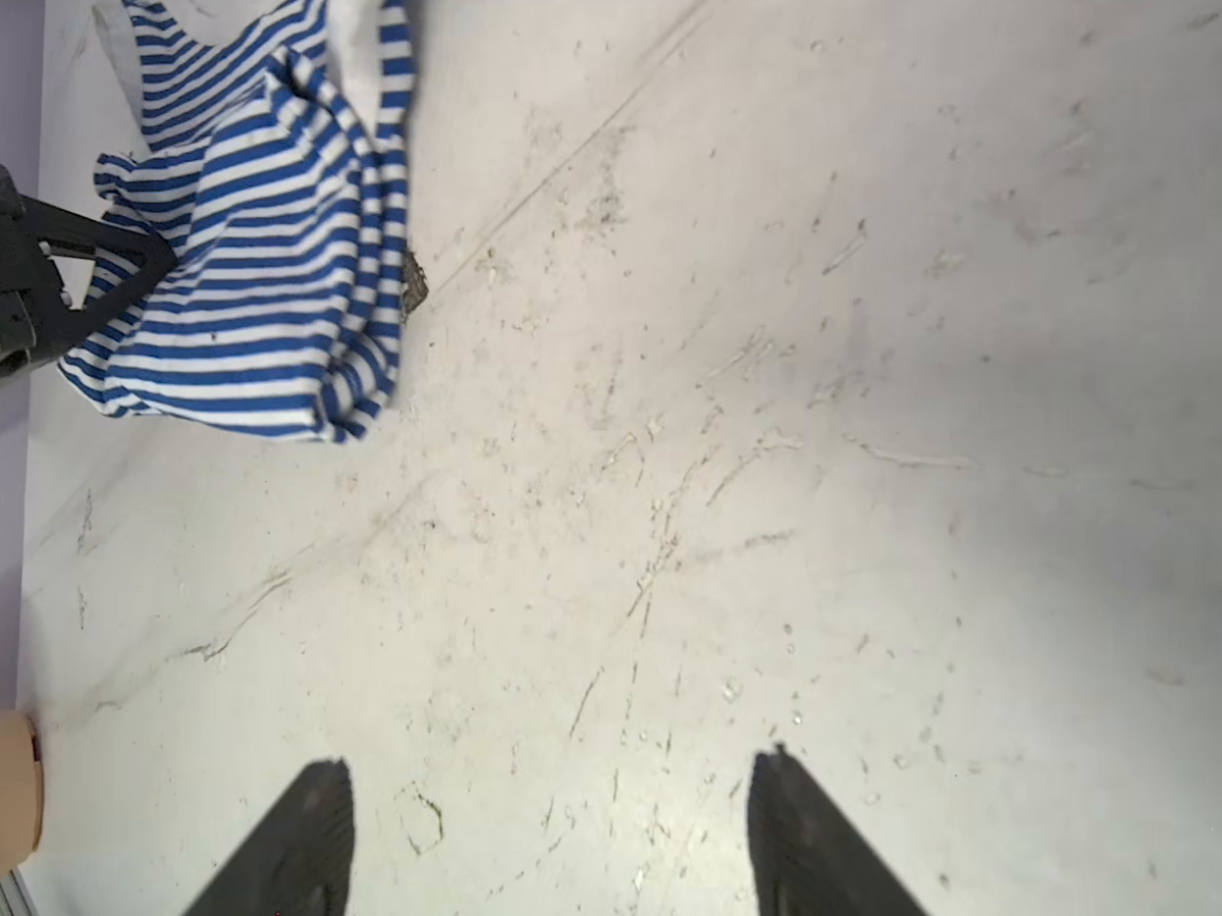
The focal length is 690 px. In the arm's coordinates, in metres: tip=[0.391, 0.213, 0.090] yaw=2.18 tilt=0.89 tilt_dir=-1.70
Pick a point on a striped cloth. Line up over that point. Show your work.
Striped cloth: pixel (271, 187)
Going straight down, the gripper lands at: (772, 685)
Offset right in the image ≈ -0.200 m
Offset up in the image ≈ 0.149 m
Image right, in the arm's axes = (cos(yaw), sin(yaw)) = (cos(2.18), sin(2.18)) = (-0.572, 0.820)
Image up, in the arm's axes = (-sin(yaw), cos(yaw)) = (-0.820, -0.572)
Move = offset right × image right + offset up × image up = -0.200 × (-0.572, 0.820) + 0.149 × (-0.820, -0.572) = (-0.008, -0.249) m
Goal = tip + move = (0.391, 0.213) + (-0.008, -0.249) = (0.383, -0.036) m
Distance to move = √((-0.008)² + (-0.249)²) = 0.249 m
Lined up already (within 0.02 m)? 0.249 ≥ 0.02, so no
